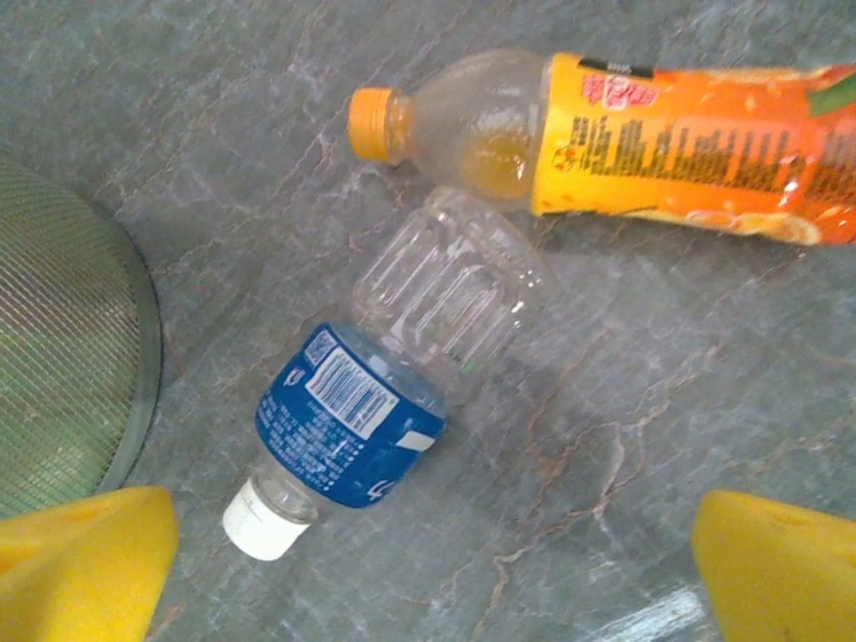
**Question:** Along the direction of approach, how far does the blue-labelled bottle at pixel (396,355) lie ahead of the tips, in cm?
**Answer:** I'd say 9.6 cm.

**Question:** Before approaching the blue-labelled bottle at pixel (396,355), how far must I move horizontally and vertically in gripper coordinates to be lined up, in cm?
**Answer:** Aligning the claw with the blue-labelled bottle at pixel (396,355) in the tool frame takes 1.4 cm left and 2.3 cm down.

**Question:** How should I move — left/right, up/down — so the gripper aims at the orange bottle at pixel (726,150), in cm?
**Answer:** The move is 9.9 cm right and 4.6 cm up.

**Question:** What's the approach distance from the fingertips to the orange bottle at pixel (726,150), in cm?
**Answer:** Something like 11.5 cm.

